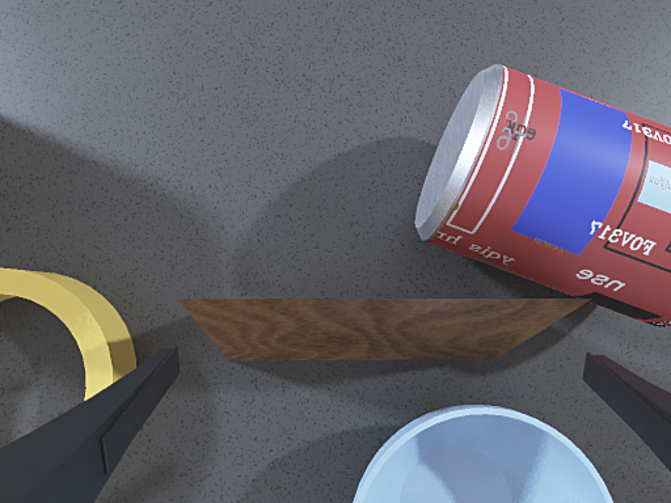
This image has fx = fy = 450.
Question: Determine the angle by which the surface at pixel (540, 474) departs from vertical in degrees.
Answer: about 44°

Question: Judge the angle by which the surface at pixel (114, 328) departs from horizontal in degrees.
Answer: about 90°

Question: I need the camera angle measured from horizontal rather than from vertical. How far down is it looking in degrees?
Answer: about 83°

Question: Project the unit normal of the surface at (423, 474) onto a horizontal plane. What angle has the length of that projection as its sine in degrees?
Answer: about 0°

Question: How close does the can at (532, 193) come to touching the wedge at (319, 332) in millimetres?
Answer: about 8 mm

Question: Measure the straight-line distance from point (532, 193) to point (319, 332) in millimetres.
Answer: about 89 mm

